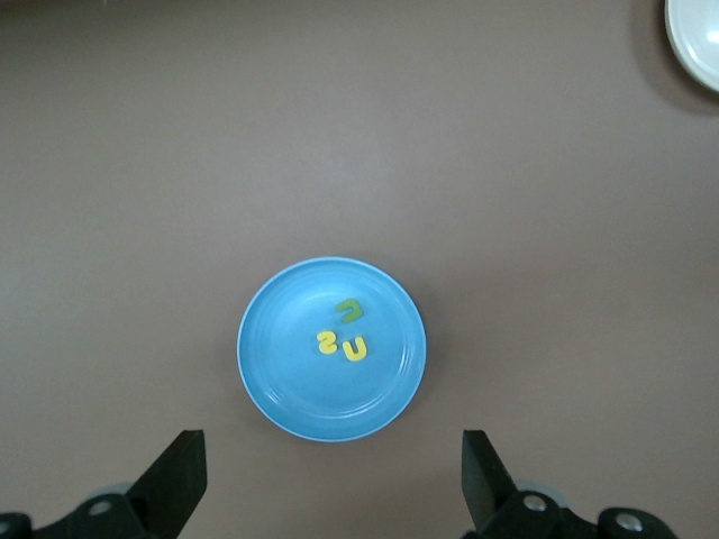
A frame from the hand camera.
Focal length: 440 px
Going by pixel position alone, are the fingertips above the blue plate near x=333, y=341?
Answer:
No.
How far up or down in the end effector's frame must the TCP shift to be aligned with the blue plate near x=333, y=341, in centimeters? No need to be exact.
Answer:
The gripper should go 4 centimeters down.
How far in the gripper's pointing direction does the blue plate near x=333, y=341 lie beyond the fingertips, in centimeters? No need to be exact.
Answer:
30 centimeters in the pointing direction.
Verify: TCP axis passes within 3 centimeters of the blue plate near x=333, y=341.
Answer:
no
